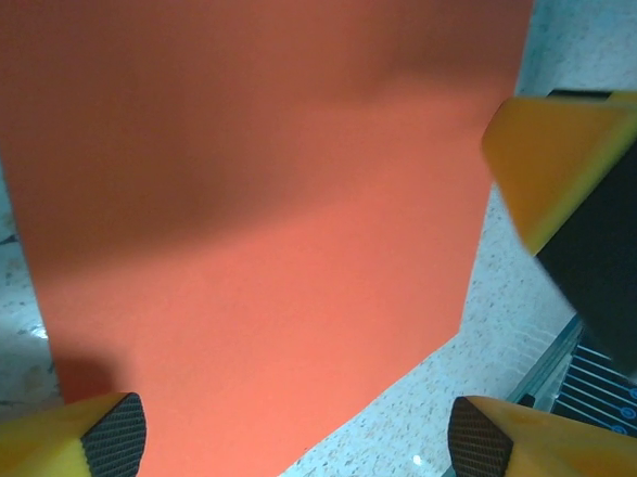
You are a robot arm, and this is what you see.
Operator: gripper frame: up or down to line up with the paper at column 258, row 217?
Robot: up
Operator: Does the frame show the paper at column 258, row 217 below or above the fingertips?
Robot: above
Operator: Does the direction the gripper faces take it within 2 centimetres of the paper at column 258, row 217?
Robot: no
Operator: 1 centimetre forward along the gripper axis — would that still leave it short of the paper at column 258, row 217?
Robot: yes
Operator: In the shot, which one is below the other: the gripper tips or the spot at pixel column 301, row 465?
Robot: the spot at pixel column 301, row 465
